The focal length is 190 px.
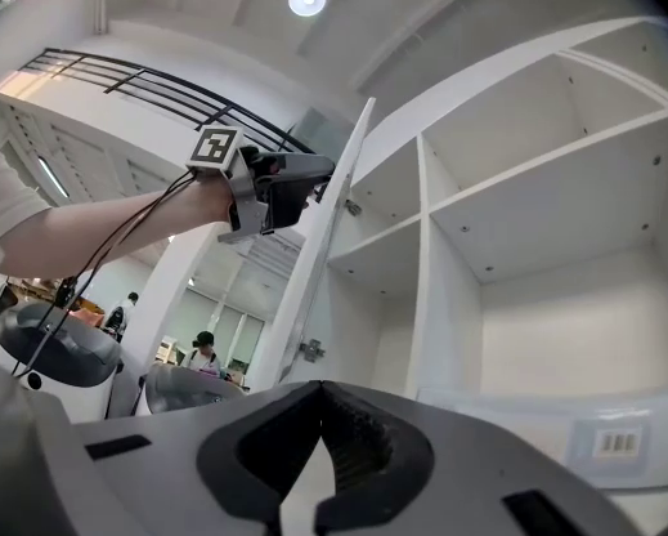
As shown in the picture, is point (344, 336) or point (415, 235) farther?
point (344, 336)

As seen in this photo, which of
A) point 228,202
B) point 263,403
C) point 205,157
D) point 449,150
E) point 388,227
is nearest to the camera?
point 263,403

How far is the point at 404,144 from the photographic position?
473 mm

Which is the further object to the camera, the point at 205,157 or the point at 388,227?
the point at 388,227

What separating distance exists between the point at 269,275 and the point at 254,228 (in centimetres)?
314.2

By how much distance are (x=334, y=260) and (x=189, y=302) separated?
15.027 ft

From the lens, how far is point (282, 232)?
5.905 feet

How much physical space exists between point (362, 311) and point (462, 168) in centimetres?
49.1

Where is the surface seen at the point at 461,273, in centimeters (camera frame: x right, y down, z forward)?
(21.8, 0.7, 30.0)

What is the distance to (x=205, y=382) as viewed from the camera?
0.70 metres

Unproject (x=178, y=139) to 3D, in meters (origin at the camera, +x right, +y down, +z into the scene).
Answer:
(-1.344, -1.156, 1.265)

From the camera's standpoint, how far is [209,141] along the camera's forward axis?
201mm

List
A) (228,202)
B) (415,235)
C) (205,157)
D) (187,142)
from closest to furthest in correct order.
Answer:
(205,157) < (228,202) < (415,235) < (187,142)

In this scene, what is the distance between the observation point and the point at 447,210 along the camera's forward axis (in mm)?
260

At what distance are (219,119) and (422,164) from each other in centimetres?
242.5

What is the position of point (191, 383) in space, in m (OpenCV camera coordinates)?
(-0.601, 0.475, 0.617)

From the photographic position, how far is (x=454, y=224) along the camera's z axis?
274mm

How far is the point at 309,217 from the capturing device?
1.87 metres

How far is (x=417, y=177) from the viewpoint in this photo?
0.54m

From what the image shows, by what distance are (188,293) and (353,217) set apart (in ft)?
14.99

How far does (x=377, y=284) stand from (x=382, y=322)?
0.436 ft

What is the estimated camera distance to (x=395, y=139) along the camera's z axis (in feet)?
4.06
